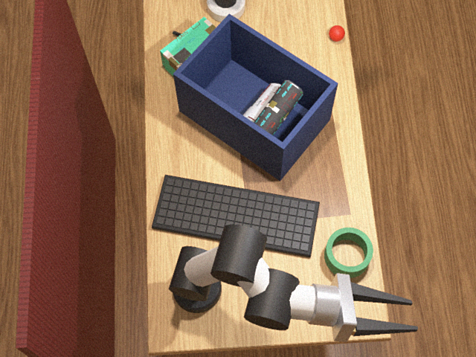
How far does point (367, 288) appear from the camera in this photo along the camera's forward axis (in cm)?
139.8

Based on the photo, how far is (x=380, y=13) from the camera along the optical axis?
9.677 ft

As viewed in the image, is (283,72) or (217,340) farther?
(283,72)

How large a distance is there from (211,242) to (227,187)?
0.132 m

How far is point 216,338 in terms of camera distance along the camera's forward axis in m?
1.599

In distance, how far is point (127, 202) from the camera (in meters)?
2.644

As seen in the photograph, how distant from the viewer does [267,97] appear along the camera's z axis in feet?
5.719

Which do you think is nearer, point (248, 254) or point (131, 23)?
point (248, 254)

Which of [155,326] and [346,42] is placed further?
[346,42]

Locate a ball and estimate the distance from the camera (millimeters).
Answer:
(336, 33), 1856 millimeters

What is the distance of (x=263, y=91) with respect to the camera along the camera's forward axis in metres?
1.831

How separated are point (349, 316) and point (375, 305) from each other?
32.5 cm

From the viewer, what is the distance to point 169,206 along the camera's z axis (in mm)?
1703

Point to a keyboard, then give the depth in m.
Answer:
(236, 206), 1.698 m

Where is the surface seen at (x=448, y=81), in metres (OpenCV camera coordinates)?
(0.782, -0.361, 2.827)

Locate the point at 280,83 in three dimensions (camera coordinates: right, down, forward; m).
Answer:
(0.100, -0.225, 1.799)

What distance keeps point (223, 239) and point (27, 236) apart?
426 mm

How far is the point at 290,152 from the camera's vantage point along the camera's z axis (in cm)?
165.6

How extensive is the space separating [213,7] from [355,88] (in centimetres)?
40.8
